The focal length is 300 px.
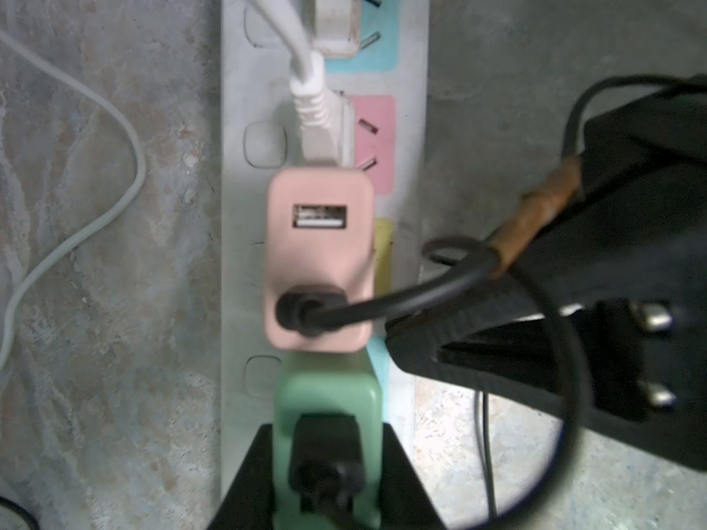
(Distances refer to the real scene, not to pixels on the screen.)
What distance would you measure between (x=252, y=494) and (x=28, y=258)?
6.48 inches

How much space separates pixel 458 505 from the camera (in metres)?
0.152

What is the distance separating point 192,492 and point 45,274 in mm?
128

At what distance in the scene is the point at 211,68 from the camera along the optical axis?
13.5 cm

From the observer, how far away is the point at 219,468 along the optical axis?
0.474 feet

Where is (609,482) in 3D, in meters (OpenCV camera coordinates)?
(0.123, 0.099, 0.155)

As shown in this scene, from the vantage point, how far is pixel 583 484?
0.506 feet

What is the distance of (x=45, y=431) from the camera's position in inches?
5.45

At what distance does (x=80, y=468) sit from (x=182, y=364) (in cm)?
7.7

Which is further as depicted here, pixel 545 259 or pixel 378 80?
pixel 378 80

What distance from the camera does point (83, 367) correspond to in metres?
0.138

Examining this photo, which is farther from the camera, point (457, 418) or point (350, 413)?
point (457, 418)

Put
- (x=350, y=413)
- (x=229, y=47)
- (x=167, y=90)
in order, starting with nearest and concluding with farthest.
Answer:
1. (x=350, y=413)
2. (x=229, y=47)
3. (x=167, y=90)

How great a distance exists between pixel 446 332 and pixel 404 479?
0.129 feet

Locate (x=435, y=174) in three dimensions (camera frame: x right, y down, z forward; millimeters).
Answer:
(37, -39, 143)

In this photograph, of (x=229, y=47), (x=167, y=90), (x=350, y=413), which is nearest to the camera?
(x=350, y=413)

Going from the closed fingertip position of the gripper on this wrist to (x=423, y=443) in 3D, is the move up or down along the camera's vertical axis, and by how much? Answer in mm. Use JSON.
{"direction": "down", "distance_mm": 31}

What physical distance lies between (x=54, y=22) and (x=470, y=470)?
0.286 m

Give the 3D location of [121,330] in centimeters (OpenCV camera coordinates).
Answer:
(-11.7, 3.1, 13.8)

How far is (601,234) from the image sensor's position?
0.068 metres

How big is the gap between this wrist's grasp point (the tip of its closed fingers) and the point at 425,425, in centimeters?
7.4

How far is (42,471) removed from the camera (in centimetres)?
13.9

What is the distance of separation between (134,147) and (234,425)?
5.04 inches

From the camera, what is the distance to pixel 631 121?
8.2 cm

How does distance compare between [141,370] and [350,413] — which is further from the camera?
[141,370]

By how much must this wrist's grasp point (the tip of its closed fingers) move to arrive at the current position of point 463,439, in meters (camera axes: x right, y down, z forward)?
(0.062, 0.029, 0.057)

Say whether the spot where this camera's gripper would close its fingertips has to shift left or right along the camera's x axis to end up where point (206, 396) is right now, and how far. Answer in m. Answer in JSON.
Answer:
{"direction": "left", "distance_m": 0.065}
